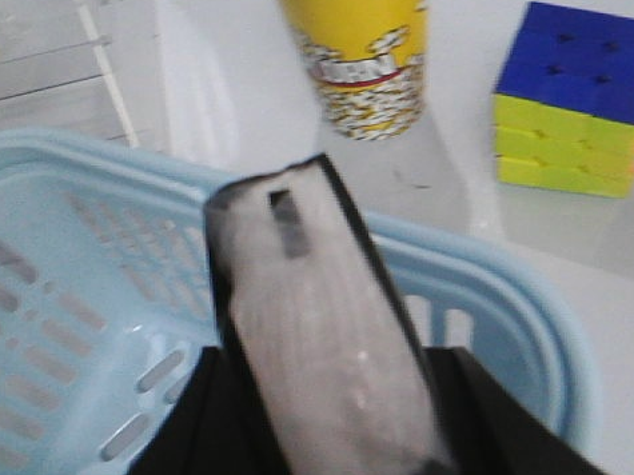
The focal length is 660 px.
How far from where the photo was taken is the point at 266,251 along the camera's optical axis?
0.09 meters

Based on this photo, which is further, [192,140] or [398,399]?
[192,140]

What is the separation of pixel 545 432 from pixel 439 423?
1.3 cm

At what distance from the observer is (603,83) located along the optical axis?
1.328ft

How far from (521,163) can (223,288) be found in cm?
40.1

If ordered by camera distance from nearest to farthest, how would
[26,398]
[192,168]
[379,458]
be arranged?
1. [379,458]
2. [192,168]
3. [26,398]

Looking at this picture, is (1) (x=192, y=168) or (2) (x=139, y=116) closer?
(1) (x=192, y=168)

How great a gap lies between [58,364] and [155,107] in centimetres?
25.9

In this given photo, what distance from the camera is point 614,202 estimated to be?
46.6 centimetres

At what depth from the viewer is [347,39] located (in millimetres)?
415

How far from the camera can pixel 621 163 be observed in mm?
423

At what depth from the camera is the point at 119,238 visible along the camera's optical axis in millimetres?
374

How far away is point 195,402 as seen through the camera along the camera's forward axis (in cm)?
9.6

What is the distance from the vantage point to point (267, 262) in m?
0.09

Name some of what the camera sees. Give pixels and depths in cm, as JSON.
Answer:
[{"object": "yellow popcorn cup", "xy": [359, 31], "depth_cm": 40.8}, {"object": "blue-and-yellow puzzle cube", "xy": [575, 96], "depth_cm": 40.3}, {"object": "tissue", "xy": [331, 376], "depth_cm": 8.6}, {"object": "light blue basket", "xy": [59, 303], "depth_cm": 40.5}]

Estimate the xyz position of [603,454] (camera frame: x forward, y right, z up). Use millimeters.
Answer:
(389, 167, -126)

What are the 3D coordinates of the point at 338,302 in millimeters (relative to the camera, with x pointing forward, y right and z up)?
(89, 3, -9)

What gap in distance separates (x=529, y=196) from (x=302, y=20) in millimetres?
206
